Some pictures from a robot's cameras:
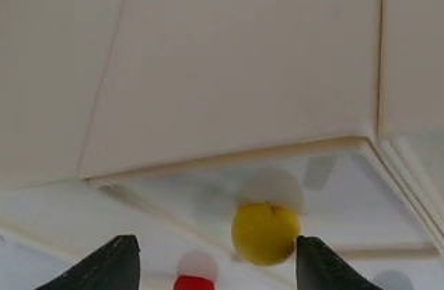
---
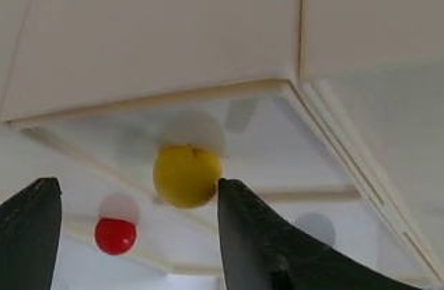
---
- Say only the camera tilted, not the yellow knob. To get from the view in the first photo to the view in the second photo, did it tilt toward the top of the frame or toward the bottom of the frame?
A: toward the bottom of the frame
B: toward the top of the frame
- A
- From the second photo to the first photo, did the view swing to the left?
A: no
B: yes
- B
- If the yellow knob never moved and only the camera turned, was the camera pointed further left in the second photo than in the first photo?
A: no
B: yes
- A
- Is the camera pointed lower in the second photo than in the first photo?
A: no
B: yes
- B
